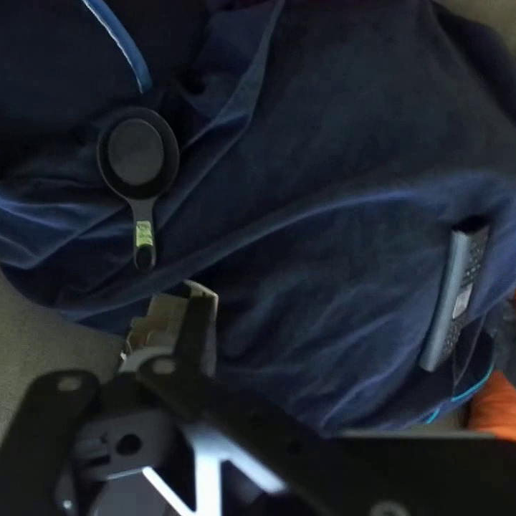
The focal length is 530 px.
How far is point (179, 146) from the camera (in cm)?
55.5
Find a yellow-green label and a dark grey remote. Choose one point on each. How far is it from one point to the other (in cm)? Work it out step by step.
Yellow-green label: pixel (144, 226), depth ≈ 55.5 cm
Dark grey remote: pixel (471, 230), depth ≈ 56.3 cm
Gap across the image ≈ 34.9 cm
Depth gap = 56.3 - 55.5 = 0.8 cm
Straight-line distance = √(gap across the image² + depth gap²) = √(34.9² + 0.8²) = 34.9 cm
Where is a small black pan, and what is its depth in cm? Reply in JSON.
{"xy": [137, 142], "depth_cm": 55.4}
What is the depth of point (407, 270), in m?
0.569
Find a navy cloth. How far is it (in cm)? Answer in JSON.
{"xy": [370, 130], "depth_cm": 56.4}
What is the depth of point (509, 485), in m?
0.084
